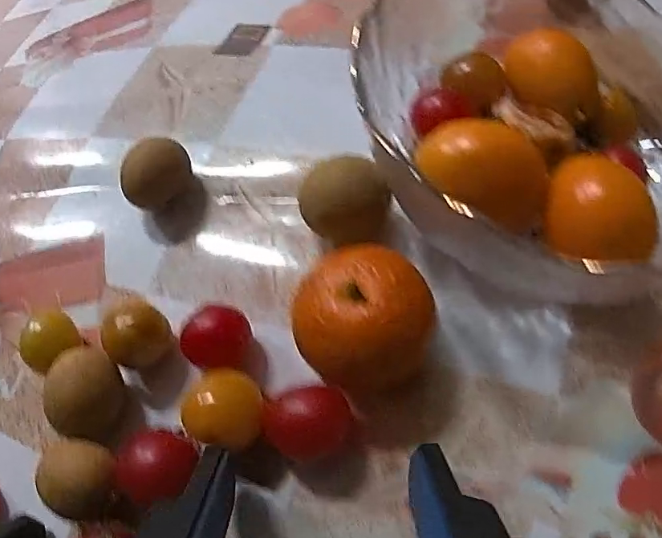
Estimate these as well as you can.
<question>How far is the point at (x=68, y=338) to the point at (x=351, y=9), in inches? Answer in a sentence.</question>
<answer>The 3D distance between the point at (x=68, y=338) and the point at (x=351, y=9) comes to 7.4in.</answer>
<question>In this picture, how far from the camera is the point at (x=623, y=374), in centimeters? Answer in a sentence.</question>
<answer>The camera is separated from the point at (x=623, y=374) by 12.3cm.</answer>
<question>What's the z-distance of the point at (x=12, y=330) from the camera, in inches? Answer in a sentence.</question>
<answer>Seen from the camera, the point at (x=12, y=330) lies at a depth of 6.3in.</answer>
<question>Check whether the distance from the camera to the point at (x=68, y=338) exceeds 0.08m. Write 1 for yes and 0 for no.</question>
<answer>1</answer>
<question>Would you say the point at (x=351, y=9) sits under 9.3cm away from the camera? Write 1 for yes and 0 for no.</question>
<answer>0</answer>
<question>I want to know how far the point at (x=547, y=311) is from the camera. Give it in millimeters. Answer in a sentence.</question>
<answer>The point at (x=547, y=311) is at a depth of 135mm.</answer>
